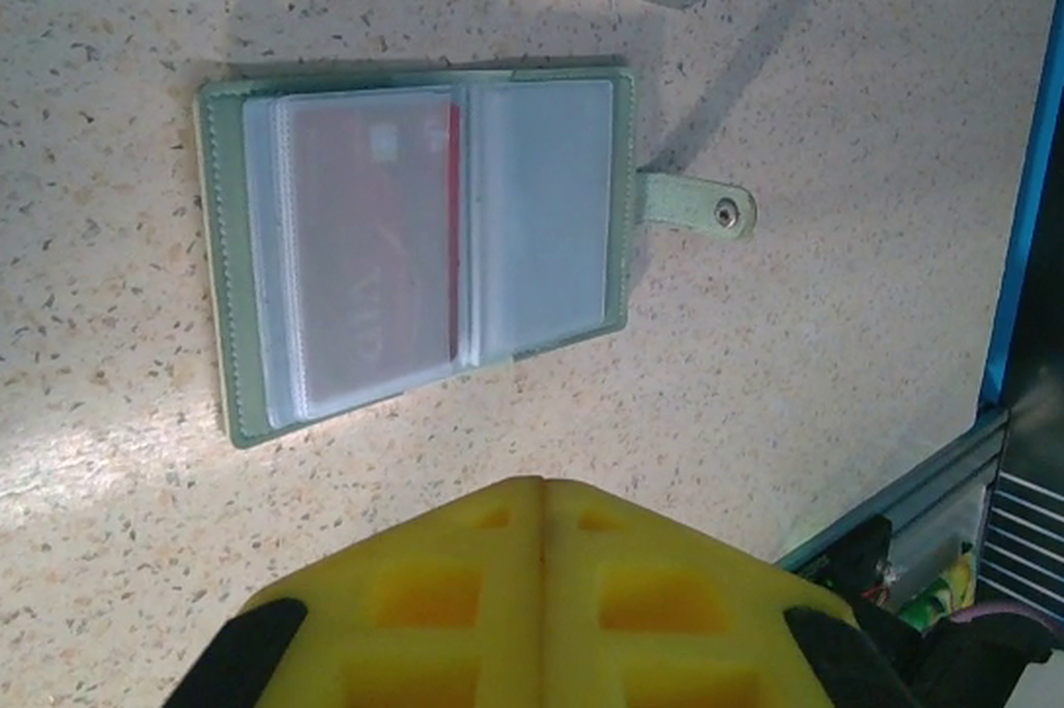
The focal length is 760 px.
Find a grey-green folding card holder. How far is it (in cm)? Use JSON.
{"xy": [417, 227], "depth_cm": 23.5}
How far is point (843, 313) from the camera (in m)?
0.44
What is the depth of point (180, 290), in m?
0.20
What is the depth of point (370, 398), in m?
0.24
